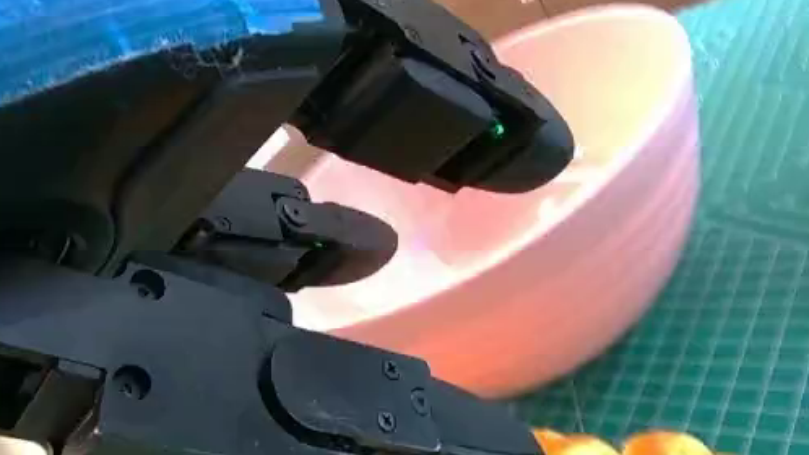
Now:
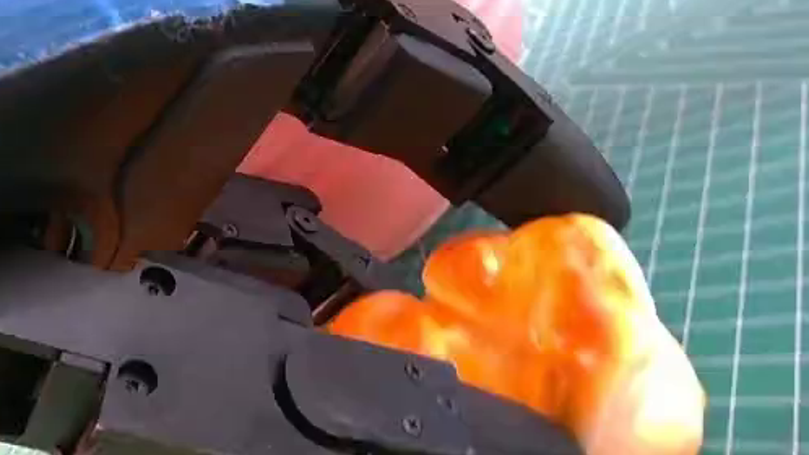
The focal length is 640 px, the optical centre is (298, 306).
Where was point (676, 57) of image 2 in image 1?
[802, 218]
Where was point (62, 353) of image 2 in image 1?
on the gripper
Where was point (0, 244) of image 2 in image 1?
on the gripper
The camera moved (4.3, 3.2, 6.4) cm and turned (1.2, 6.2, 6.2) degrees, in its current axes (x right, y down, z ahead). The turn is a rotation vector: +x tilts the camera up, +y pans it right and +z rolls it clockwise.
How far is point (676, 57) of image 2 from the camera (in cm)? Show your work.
In image 1: (802, 218)
Lens distortion: small
With the camera's turn undone = (802, 218) rotated by (-1.2, -6.2, -6.2) degrees = (687, 191)
Parallax in y = 191 − 57 = 134 px
Pixels from centre = 191 − 306 = -115 px
Depth = (focal length × move down − pixels from centre × move ahead) ÷ parallax = (640 × 3.2 − (-115) × 6.4) ÷ 134 = (2048 − (-736)) ÷ 134 = 2784 ÷ 134 = 20.8 cm
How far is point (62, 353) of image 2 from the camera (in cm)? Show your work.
In image 1: it moves with the camera, so can't triangulate
Depth ≈ 6.5 cm
